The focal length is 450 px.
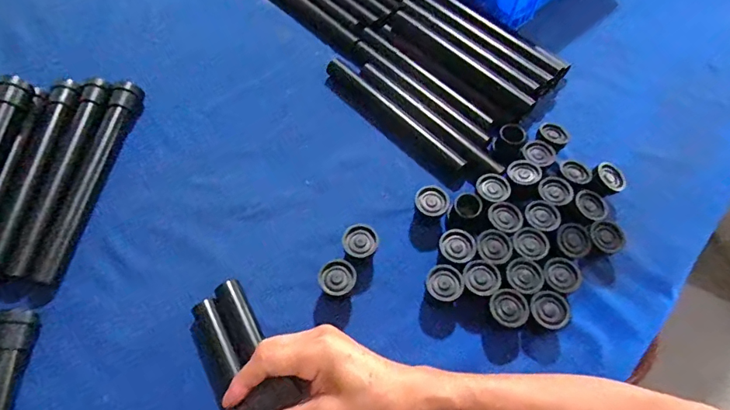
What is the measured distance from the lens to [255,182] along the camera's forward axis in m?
0.51

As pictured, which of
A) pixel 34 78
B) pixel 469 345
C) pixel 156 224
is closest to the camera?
pixel 469 345

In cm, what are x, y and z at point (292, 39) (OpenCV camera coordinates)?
(-10.0, -22.6, 61.3)

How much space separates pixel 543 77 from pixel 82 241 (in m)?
0.55

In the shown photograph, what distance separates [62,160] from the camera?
0.49 m

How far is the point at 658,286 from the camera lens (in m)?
0.46

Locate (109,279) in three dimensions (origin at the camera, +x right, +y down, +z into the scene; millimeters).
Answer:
(-253, 74, 444)

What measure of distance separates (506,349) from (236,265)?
0.28m

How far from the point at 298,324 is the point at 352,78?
12.09 inches

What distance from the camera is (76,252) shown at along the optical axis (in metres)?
0.46

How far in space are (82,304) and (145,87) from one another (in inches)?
11.04

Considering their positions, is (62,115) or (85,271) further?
(62,115)

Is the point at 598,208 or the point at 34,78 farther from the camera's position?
the point at 34,78

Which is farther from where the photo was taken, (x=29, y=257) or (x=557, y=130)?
(x=557, y=130)

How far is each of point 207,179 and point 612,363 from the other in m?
0.45

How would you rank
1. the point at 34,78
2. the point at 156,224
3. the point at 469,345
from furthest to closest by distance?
1. the point at 34,78
2. the point at 156,224
3. the point at 469,345

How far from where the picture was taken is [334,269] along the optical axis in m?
0.43

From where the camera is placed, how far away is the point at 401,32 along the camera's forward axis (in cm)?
59.8

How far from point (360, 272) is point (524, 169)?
20.8cm

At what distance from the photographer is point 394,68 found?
574 mm

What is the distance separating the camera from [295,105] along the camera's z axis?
0.56 m

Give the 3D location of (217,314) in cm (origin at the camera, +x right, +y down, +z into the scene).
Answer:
(-13.6, 10.1, 41.5)

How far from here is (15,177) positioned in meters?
0.47
